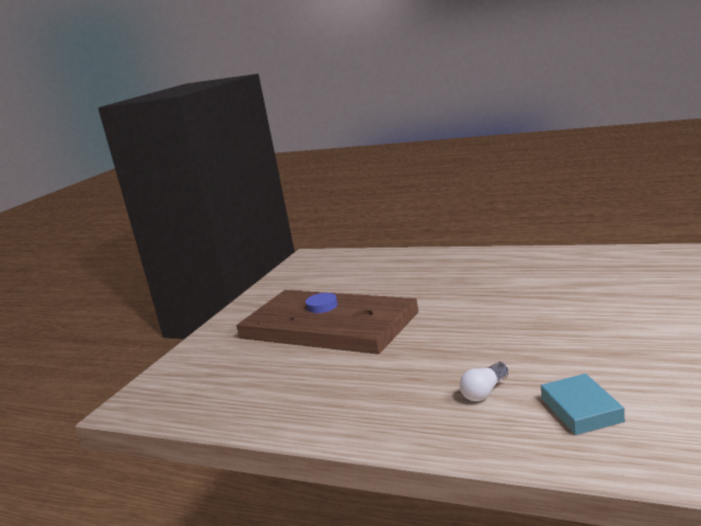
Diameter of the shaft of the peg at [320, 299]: 3.7 centimetres
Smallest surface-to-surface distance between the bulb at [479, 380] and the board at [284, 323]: 12.7 centimetres
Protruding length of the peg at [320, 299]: 1.0 centimetres
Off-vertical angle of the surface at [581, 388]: 90 degrees
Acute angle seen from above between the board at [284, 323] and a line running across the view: 29 degrees
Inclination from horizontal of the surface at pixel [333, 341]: 90 degrees
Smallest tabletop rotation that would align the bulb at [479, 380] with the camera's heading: 58 degrees
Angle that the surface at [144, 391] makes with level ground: 0 degrees
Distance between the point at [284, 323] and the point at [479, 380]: 27.7 centimetres
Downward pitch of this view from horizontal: 20 degrees
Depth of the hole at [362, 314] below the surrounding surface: 0.6 centimetres
